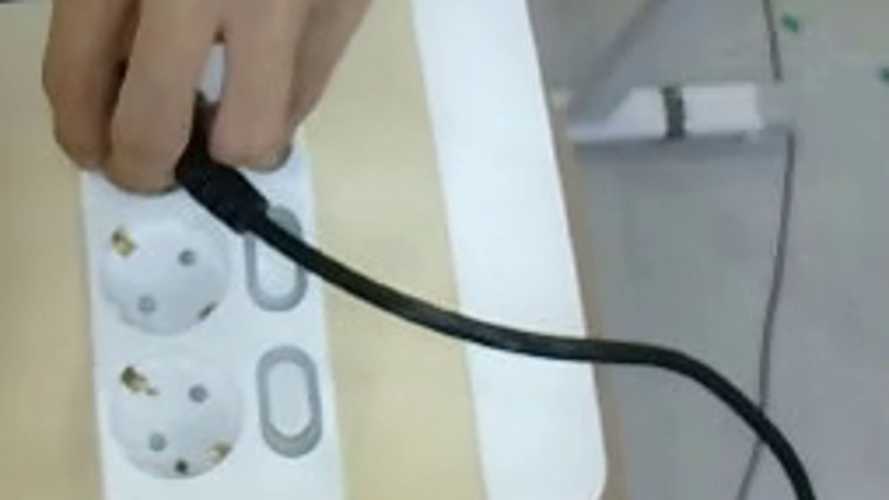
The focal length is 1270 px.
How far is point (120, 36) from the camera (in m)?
0.304
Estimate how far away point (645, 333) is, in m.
1.371
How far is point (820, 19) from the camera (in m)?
1.454
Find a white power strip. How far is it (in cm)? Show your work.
Location: (215, 382)
Opposite edges: (96, 367), (327, 351)
Size in the image = sqrt((327 - 96)**2 + (367 - 351)**2) = 232 px
Physical size ~ 6.6 cm
Depth = focal length * physical size / size in the image = 1270 * 6.6 / 232 = 36.1 cm
